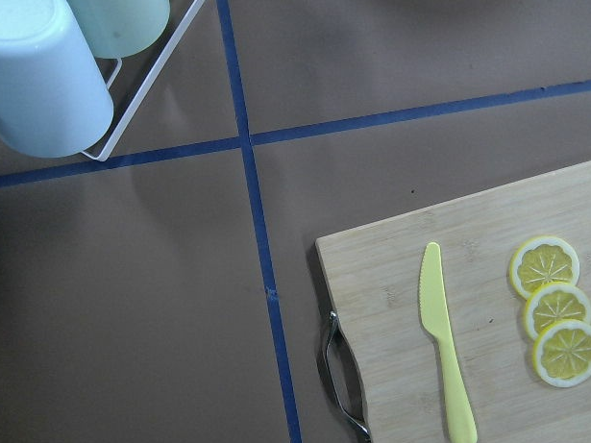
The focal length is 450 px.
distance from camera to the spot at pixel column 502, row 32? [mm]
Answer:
398
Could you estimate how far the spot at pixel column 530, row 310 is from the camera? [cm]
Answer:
37.8
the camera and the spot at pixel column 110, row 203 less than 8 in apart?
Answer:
No
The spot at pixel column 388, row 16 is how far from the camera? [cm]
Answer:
39.7
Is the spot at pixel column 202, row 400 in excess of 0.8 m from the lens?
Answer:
No
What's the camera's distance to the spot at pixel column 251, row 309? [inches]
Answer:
15.3
